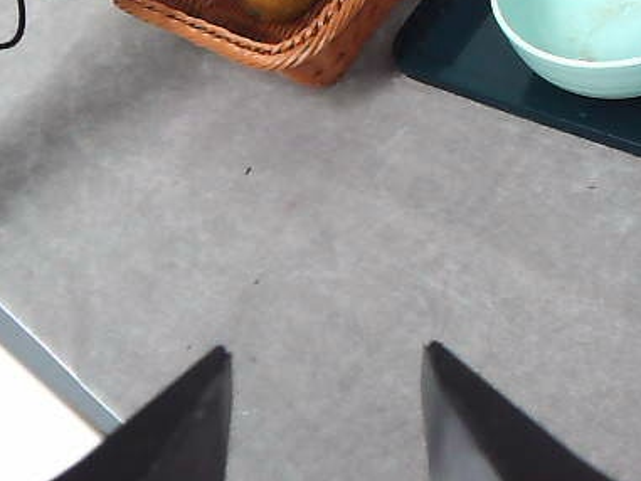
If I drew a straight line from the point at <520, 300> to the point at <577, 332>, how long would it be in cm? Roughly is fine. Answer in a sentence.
A straight line from the point at <520, 300> to the point at <577, 332> would be 3cm long.
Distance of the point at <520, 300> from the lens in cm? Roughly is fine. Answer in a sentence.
The point at <520, 300> is at a depth of 36cm.
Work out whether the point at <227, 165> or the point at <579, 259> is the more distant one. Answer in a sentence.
Between the point at <579, 259> and the point at <227, 165>, the one that lies farther from the camera is the point at <227, 165>.
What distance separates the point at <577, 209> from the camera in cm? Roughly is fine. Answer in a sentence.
The distance between the lens and the point at <577, 209> is 37cm.
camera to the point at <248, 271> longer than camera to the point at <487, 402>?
yes
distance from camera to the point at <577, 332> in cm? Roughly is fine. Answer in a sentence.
Measured from the camera, the point at <577, 332> is 34cm away.
